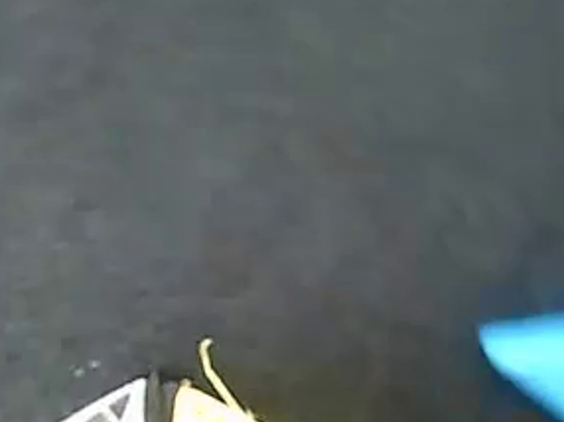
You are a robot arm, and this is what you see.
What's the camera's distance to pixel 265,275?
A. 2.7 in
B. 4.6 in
B
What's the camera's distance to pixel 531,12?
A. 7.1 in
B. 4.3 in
B
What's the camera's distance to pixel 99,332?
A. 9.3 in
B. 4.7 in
B
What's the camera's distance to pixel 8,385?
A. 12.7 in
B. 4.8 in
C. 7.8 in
B
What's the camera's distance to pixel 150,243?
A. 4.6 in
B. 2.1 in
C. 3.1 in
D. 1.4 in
A
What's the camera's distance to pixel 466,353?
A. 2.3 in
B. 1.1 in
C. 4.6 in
C
